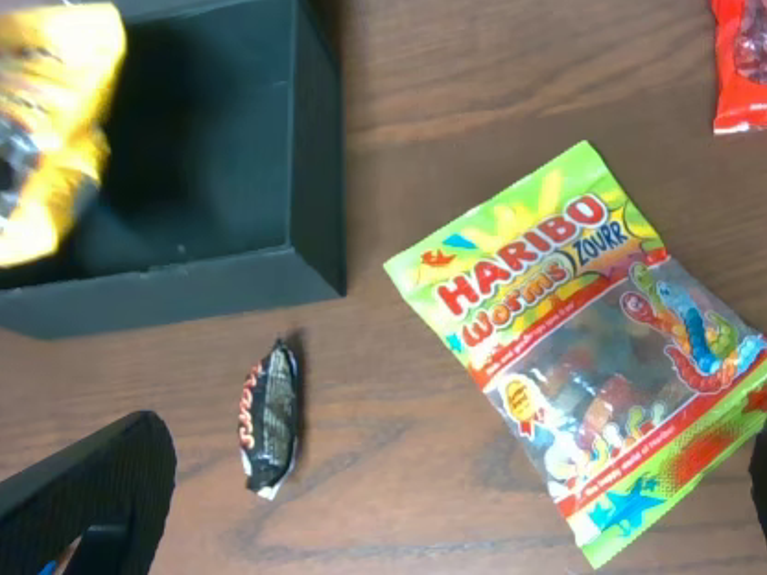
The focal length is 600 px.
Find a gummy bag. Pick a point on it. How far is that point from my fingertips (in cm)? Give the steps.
Where the fingertips would meet: at (457, 460), depth ≈ 9.5 cm
Gummy bag: at (631, 380), depth ≈ 29.3 cm
Forward = object depth - fingertip depth = 29.3 - 9.5 = 19.8 cm
Right of the fingertips ≈ 8.5 cm
Down from the fingertips ≈ 3.4 cm
Distance = √(forward² + right² + down²) = √(19.8² + 8.5² + 3.4²) = 21.8 cm
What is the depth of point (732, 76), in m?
0.37
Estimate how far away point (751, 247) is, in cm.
34.1
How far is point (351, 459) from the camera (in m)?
0.33
